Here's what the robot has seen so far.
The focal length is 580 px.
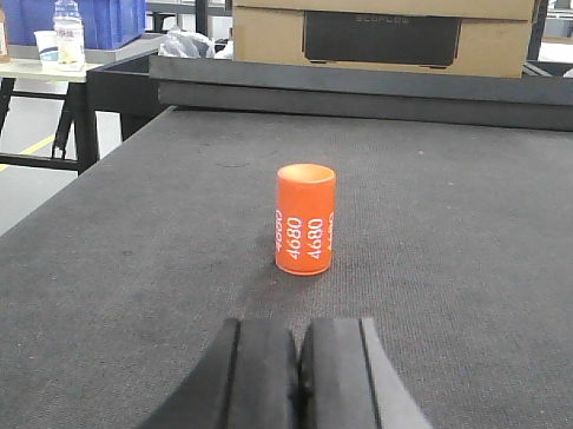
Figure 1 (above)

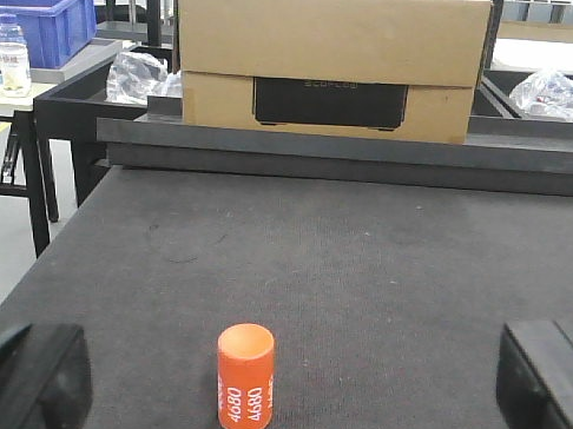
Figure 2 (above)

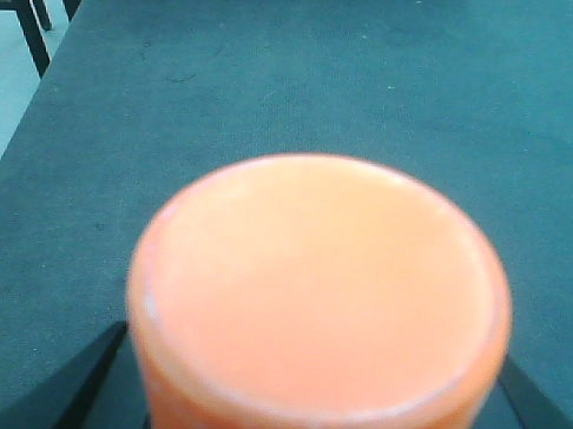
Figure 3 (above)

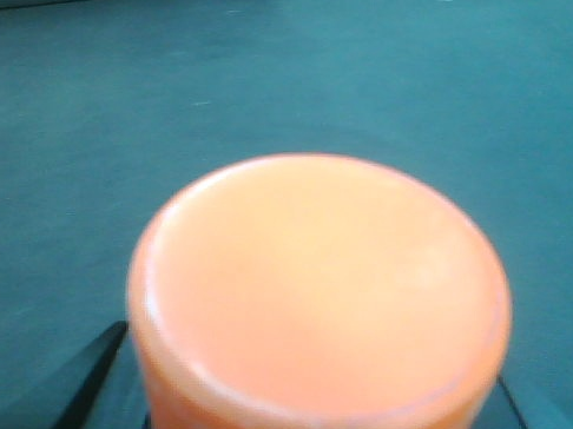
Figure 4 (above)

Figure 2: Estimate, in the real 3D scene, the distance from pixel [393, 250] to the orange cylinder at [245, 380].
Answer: Best guess: 14.5 in.
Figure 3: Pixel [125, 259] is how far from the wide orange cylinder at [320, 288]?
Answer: It's about 17.6 in.
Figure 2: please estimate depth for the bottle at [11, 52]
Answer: It's about 51.0 in away.
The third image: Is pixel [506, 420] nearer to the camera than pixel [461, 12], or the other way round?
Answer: The nearer one is pixel [506, 420].
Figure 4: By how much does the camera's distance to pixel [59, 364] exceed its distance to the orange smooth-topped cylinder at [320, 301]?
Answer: About 14.4 in further away.
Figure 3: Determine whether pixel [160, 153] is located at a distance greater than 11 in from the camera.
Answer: yes
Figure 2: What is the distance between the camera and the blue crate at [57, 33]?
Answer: 56.7 in.
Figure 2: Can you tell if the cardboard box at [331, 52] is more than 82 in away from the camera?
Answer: no
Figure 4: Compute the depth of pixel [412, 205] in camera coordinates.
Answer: It's about 3.6 in away.
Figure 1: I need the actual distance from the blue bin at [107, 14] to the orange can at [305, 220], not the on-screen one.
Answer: roughly 50.7 in
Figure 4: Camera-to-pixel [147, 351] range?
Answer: The camera is 2.8 in from pixel [147, 351].
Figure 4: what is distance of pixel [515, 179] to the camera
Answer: It's about 23.4 in away.
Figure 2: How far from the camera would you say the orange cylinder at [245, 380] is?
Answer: About 17.4 in from the camera.
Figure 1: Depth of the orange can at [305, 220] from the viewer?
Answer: The orange can at [305, 220] sits about 17.2 in away.
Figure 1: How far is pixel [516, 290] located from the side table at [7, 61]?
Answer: Best guess: 57.8 in.
